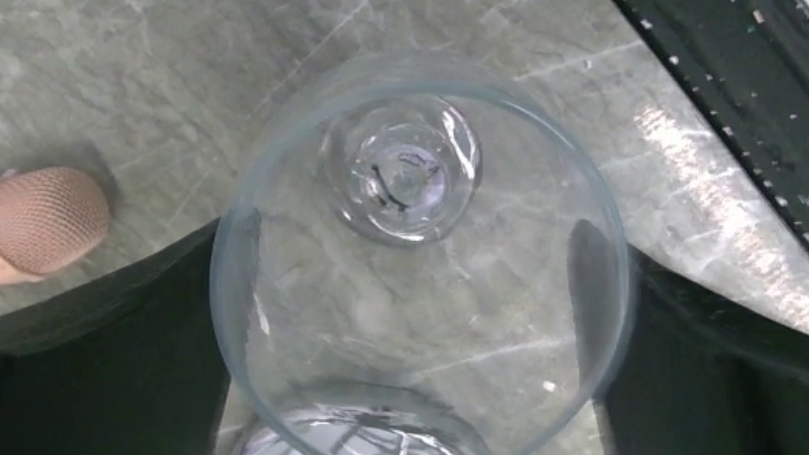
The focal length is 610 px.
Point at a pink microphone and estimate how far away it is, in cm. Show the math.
Location: (36, 221)
Endpoints: (7, 175), (33, 279)
Size in pixels = √((33 − 7)² + (279 − 175)²) = 107 px
Actual size ≈ 4.7 cm
Distance = focal length × actual size / size in pixels = 610 × 4.7 / 107 = 26.8 cm
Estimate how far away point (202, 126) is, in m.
0.292
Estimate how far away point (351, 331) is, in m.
0.299
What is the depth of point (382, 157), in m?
0.284
